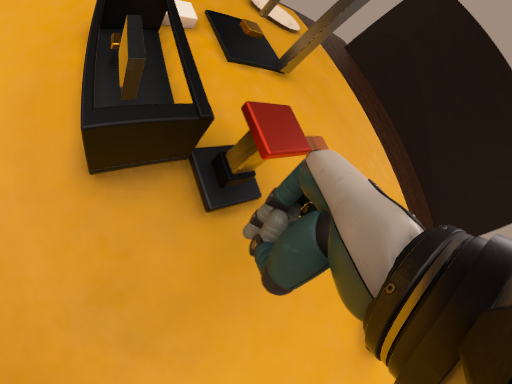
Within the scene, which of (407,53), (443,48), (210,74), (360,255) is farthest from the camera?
(407,53)

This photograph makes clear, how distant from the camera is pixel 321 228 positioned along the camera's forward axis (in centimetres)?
9.5

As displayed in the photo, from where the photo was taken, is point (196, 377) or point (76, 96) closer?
point (196, 377)

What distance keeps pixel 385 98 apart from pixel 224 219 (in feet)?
17.06

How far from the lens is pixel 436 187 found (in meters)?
3.57

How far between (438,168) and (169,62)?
4.99m

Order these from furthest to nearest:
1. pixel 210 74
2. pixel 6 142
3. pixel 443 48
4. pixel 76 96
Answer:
1. pixel 443 48
2. pixel 210 74
3. pixel 76 96
4. pixel 6 142

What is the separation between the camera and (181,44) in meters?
0.20

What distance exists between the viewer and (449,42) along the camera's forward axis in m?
2.54

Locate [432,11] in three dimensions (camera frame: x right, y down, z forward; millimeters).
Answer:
(3689, -3772, 2516)

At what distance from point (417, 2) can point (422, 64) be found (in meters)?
1.56

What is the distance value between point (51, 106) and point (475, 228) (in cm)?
550.4

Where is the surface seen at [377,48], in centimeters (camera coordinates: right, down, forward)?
(274.7, -324.4, 382.2)

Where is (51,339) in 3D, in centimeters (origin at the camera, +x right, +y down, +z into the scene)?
(-18.9, 13.6, 11.1)

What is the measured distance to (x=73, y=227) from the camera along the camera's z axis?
6.50 inches

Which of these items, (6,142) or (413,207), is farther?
(413,207)

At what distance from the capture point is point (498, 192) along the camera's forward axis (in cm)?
247.3

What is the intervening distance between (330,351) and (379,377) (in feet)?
0.73

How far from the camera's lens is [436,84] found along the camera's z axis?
10.139ft

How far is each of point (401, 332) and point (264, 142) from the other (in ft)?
0.51

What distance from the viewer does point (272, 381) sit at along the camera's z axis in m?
0.21

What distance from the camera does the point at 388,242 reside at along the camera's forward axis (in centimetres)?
6.6

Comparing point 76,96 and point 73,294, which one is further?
point 76,96
